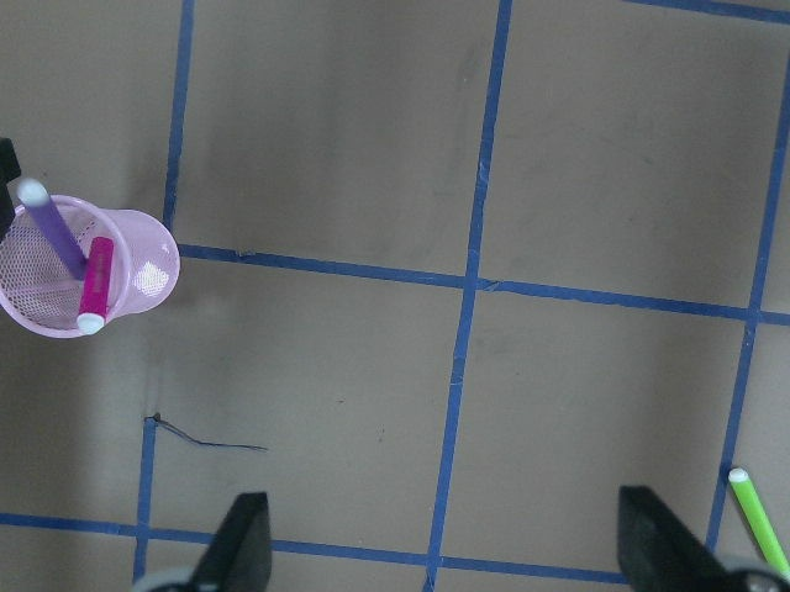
**What's the forward offset of the pink pen near (91,320) from the fingertips along the tool axis? Round it.**
About 8 in along the axis.

**Estimate the sideways and vertical offset of the pink pen near (91,320) from the gripper's line of sight. Round it.**
Shift it 8 in to the left and 1 in up.

